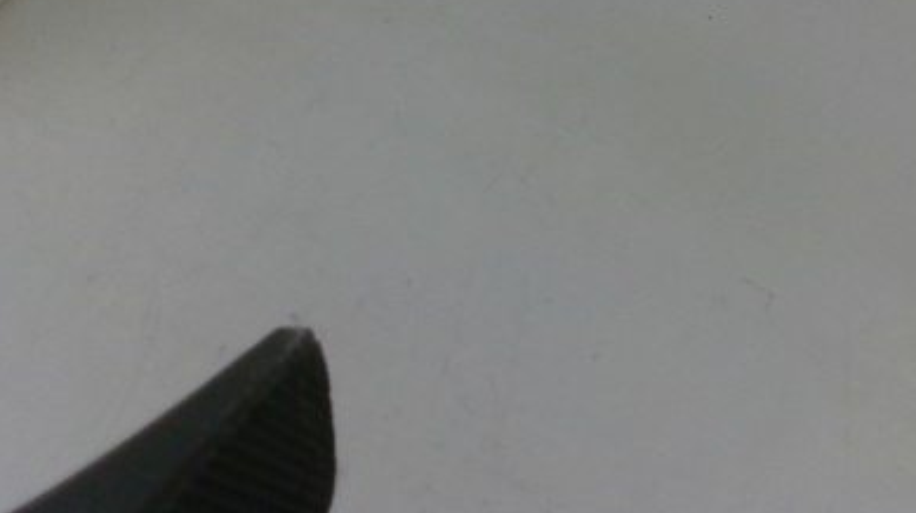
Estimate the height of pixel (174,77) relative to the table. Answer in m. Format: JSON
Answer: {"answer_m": 0.000}
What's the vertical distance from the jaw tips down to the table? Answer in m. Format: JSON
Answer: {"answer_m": 0.292}
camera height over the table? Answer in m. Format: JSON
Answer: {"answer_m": 0.411}
